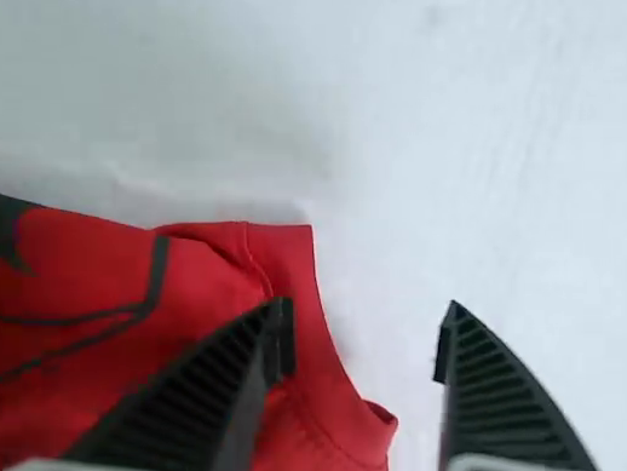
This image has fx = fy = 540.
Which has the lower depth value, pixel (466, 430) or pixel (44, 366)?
pixel (466, 430)

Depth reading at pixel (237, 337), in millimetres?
116

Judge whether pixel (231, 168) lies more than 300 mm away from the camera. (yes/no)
No.

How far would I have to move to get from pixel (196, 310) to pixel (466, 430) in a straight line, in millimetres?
88

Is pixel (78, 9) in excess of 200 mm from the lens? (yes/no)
No.

